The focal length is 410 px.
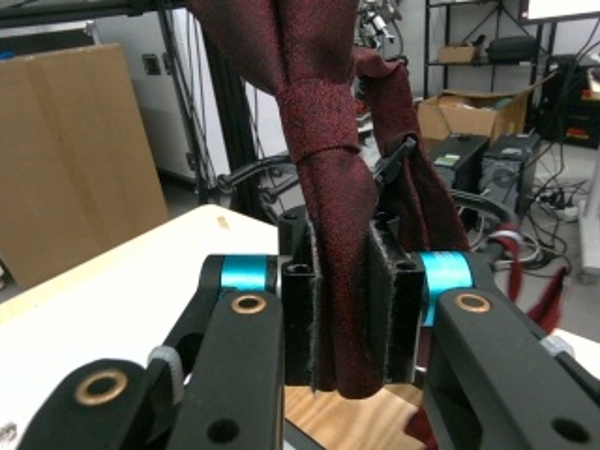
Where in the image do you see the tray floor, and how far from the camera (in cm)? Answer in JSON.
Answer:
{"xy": [345, 417], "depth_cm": 31.4}

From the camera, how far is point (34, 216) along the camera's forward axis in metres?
1.694

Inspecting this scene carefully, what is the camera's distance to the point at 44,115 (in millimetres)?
1605

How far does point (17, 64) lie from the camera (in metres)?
1.502

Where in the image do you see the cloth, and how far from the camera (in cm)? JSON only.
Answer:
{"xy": [317, 92], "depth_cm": 8.8}

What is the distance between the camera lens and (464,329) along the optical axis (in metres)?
0.063

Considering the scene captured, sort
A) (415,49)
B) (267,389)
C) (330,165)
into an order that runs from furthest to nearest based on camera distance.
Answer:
(415,49) > (330,165) > (267,389)

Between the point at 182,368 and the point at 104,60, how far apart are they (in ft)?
6.447

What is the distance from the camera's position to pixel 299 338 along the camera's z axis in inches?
3.20

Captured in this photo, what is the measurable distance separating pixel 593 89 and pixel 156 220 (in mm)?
1844

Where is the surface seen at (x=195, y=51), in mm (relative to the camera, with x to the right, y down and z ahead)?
(-357, -595, 1386)

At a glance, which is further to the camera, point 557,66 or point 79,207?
point 557,66

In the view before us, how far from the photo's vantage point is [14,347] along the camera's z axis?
0.440m

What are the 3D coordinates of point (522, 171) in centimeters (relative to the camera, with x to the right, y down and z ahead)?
(83.6, -20.1, 154.2)

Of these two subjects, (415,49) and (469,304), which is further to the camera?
(415,49)

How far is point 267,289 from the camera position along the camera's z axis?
8.2cm

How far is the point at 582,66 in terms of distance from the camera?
1.309m

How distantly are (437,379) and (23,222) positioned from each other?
1.991 metres
